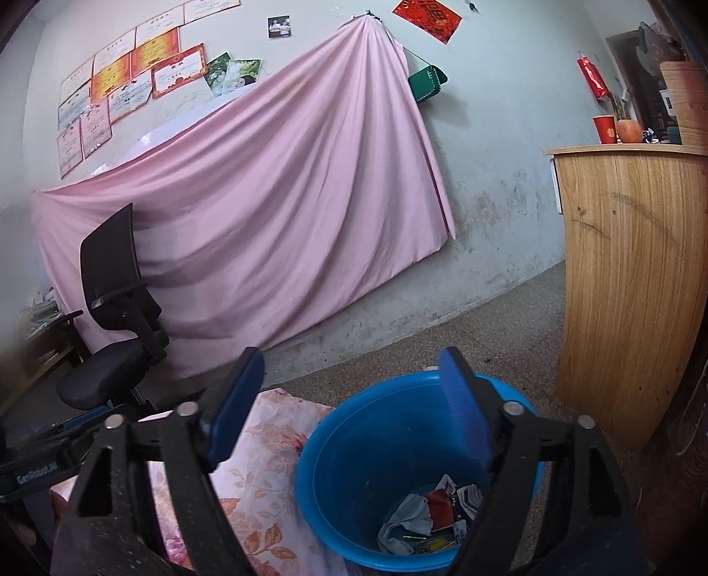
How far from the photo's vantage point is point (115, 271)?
2.504ft

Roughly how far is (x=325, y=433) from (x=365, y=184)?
0.91 metres

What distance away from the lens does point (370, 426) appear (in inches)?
14.18

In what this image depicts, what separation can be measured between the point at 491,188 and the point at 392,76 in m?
0.71

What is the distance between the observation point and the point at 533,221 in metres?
1.30

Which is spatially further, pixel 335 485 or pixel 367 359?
pixel 367 359

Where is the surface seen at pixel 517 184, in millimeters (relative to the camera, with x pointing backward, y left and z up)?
(-1225, -877, 546)

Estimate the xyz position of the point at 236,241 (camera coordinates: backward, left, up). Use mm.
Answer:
(-977, 446, 175)

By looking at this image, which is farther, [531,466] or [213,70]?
[213,70]

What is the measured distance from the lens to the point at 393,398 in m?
0.37

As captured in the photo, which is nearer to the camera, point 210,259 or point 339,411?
point 339,411

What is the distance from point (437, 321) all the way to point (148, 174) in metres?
1.46

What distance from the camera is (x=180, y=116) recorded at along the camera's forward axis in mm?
829

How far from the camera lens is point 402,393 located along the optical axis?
0.37 metres

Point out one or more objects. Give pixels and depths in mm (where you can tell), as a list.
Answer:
- wooden counter [634, 283]
- pink sheet [272, 210]: 987 mm
- red cup [605, 129]
- orange fruit [629, 131]

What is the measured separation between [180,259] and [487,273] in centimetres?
141.8

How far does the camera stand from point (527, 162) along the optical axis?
3.960 ft

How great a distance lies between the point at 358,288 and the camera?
1.11m
